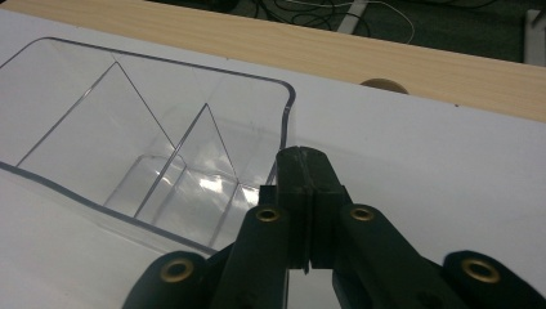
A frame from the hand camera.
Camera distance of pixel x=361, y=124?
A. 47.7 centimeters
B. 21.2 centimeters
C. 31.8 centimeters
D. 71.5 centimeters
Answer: B
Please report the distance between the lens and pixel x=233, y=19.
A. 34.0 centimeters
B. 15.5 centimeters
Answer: A
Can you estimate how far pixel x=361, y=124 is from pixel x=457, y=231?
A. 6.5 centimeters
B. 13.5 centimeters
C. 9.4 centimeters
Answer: C
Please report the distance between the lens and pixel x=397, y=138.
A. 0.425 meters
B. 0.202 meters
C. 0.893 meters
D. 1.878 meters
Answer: B
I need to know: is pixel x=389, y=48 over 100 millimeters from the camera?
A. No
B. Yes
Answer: B
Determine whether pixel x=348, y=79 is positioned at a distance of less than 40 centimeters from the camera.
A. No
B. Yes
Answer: B
